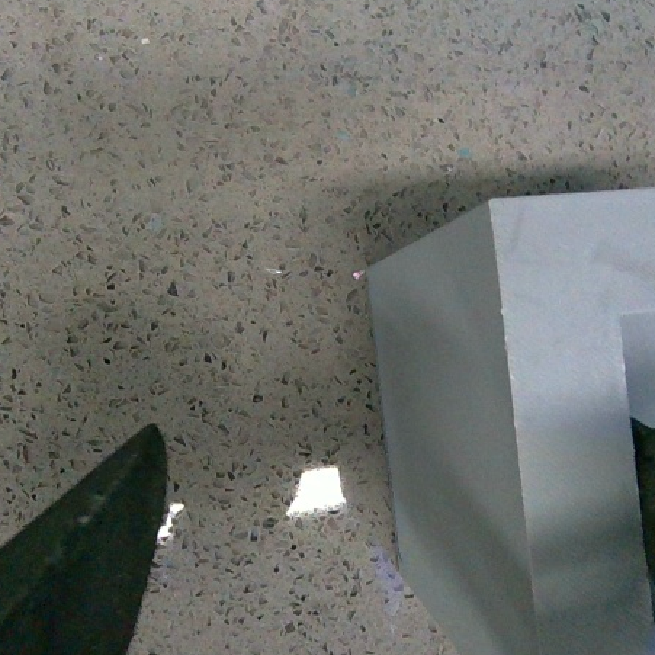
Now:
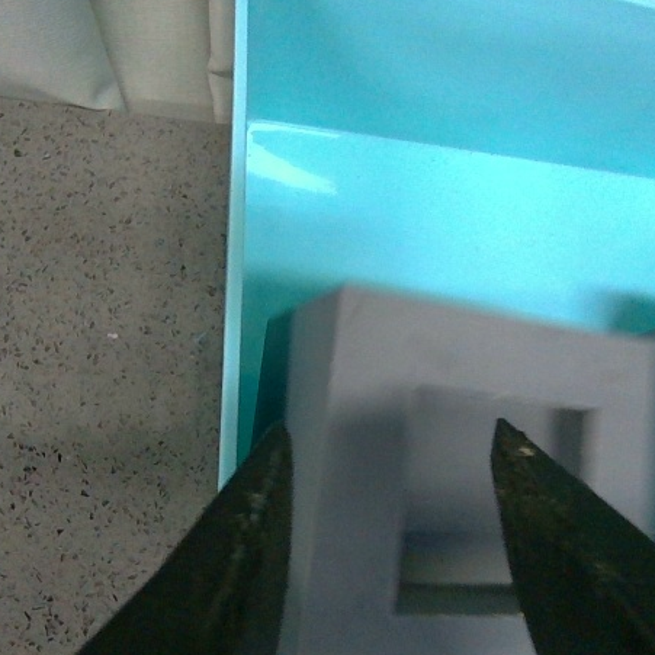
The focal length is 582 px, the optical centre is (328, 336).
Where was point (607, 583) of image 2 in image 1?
on the gripper
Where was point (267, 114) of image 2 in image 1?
out of view
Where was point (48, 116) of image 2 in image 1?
out of view
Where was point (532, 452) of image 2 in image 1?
on the gripper
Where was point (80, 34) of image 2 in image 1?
out of view
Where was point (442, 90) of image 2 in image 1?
out of view
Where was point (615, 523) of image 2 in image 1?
on the gripper
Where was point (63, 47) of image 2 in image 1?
out of view
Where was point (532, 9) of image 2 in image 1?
out of view
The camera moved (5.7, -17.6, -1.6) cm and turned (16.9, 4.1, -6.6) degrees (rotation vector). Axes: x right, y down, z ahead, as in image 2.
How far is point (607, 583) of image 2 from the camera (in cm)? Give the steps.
Same point in image 1: it moves with the camera, so can't triangulate
Estimated depth: about 6.6 cm
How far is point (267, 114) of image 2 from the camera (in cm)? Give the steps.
Same point in image 1: out of view, so can't triangulate
Estimated depth: about 27.5 cm
